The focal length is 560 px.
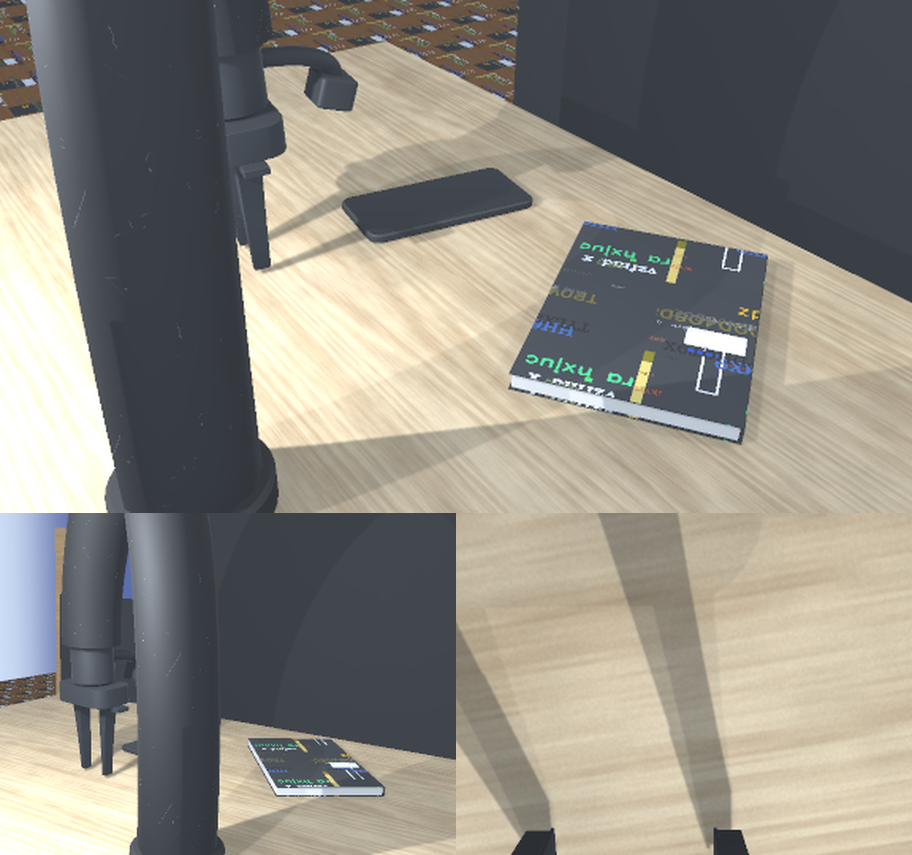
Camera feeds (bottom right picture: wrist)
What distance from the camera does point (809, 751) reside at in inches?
5.02

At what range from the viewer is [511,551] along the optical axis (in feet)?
0.385

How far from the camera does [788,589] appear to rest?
120 mm

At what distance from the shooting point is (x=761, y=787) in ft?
0.423

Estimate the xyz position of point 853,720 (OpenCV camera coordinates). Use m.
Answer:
(0.038, 0.009, 0.126)

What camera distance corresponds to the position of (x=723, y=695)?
0.124 m

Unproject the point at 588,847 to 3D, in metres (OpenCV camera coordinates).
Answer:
(-0.023, 0.039, 0.131)

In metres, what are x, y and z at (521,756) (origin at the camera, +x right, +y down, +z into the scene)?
(-0.037, 0.017, 0.126)

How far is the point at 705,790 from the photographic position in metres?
0.129

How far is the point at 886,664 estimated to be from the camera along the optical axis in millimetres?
124

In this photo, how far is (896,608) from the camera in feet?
0.398

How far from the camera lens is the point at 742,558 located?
119mm
